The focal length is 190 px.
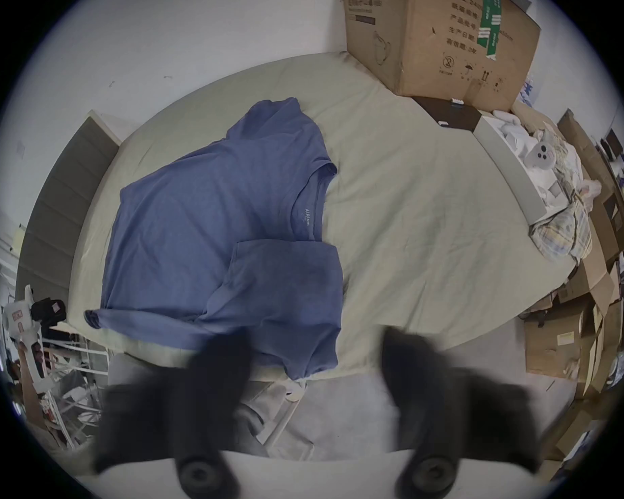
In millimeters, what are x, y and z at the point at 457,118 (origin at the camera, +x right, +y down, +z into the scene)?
(400, -363, 344)

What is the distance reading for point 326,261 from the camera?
232 mm

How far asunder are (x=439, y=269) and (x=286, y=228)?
0.762ft

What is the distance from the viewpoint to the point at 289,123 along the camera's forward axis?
362 mm

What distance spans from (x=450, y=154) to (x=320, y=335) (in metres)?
0.423

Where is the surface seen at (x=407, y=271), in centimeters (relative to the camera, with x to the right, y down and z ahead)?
(13.2, 3.0, 24.2)

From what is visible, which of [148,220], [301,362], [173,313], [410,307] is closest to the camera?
[301,362]

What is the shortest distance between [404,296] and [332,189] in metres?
0.195

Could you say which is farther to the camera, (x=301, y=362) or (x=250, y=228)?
(x=250, y=228)

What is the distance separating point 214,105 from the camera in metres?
0.499

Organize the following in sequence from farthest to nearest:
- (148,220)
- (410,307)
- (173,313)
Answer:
(148,220)
(173,313)
(410,307)

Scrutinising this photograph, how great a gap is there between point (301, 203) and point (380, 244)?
0.134 meters

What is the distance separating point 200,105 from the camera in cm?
53.4

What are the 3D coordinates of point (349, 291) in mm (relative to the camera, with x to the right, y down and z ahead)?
(49, 55, 243)

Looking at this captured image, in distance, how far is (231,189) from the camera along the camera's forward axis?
1.076 ft

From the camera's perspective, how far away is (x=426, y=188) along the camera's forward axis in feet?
0.926

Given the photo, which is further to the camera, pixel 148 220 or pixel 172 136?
pixel 172 136

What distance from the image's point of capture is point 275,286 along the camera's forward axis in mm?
224

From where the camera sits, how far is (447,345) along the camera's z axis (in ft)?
0.660

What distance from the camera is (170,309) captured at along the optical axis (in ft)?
0.843

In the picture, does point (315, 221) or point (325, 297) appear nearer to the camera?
point (325, 297)

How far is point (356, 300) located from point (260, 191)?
0.770ft

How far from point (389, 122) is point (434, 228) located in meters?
0.269
